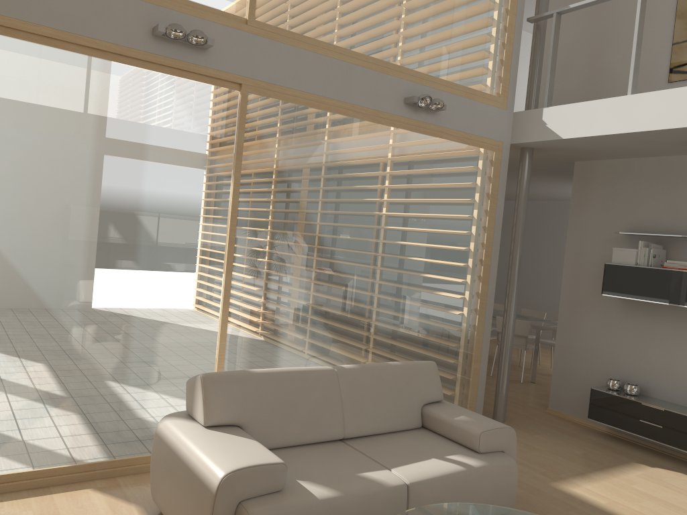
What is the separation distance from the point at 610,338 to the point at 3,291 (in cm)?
525

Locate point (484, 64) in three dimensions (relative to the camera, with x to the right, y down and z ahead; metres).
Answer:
(1.27, -1.74, 5.38)

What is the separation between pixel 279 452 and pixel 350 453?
0.42m

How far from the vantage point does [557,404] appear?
6.33m

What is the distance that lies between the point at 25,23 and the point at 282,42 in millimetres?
1633

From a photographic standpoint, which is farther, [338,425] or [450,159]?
[450,159]

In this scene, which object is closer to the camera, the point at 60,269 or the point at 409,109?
the point at 60,269

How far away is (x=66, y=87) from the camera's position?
137 inches

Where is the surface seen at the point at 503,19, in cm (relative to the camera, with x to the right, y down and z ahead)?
(147, -219, 547)

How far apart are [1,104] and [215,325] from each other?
1.86m

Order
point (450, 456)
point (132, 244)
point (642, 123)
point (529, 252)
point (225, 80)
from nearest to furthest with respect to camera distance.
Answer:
point (450, 456)
point (132, 244)
point (225, 80)
point (642, 123)
point (529, 252)

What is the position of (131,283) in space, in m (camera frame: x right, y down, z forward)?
(-1.35, 0.16, 3.80)

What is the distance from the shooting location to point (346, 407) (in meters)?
3.68

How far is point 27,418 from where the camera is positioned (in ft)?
11.5

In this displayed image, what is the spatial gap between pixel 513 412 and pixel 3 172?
5154mm

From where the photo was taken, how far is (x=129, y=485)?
370cm

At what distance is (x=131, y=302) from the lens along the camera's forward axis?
3807 mm

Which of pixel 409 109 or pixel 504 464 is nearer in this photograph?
pixel 504 464

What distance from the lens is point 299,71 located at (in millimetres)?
4321

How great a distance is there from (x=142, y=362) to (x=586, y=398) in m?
4.43

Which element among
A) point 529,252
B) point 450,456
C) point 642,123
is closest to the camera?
point 450,456

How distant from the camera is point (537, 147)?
18.7 ft

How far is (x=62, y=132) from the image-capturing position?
3501mm
